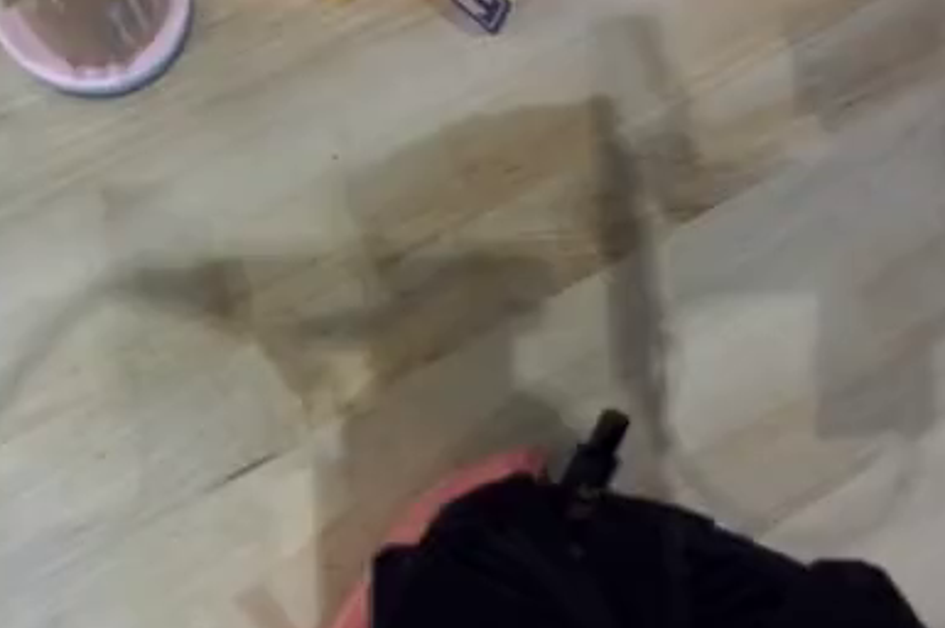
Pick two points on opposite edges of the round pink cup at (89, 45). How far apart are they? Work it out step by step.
True span ≈ 6.9 cm
Edges: (3, 45), (182, 45)
Apparent span = 182 - 3 = 179 px
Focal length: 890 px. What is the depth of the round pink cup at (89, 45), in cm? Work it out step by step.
Depth = focal length * true span / apparent span = 890 * 6.9 / 179 = 34.3 cm
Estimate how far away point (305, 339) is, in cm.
37.7
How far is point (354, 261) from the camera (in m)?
0.379
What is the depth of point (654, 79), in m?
0.392
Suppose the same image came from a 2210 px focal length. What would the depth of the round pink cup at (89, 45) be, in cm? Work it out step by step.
Depth = focal length * true span / apparent span = 2210 * 6.9 / 179 = 85.2 cm
